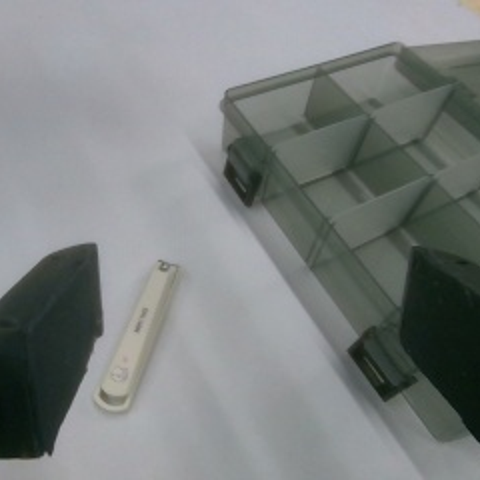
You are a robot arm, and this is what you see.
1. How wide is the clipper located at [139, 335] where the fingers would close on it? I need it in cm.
1.5cm
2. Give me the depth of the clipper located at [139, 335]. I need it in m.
0.187m
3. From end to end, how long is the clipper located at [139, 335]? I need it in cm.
7.0cm
